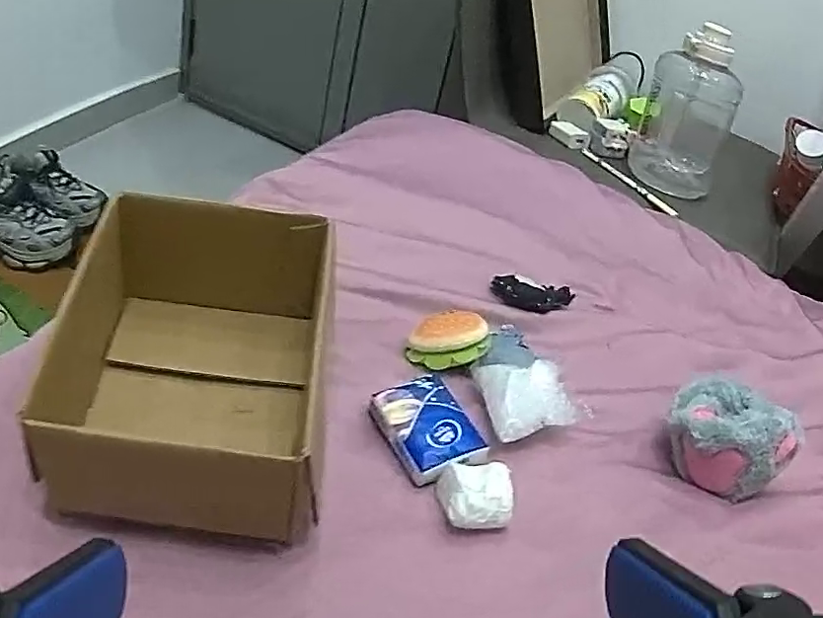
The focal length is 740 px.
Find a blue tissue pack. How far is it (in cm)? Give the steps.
Position in the image: (428, 427)
Opposite edges: (390, 447), (458, 402)
Size in pixels = √((458 - 390)² + (447 - 402)²) = 82 px
Real size ≈ 5.4 cm
Distance = focal length · real size / size in pixels = 740 · 5.4 / 82 = 48.7 cm
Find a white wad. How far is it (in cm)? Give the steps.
Position in the image: (475, 492)
Opposite edges: (435, 496), (513, 496)
Size in pixels = 513 - 435 = 78 px
Real size ≈ 4.7 cm
Distance = focal length · real size / size in pixels = 740 · 4.7 / 78 = 44.6 cm
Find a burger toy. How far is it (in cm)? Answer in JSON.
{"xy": [449, 339], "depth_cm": 51.4}
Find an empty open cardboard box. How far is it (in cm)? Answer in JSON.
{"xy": [188, 364], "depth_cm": 48.9}
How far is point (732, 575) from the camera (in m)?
0.42
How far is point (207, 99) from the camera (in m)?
1.68
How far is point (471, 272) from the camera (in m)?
0.61
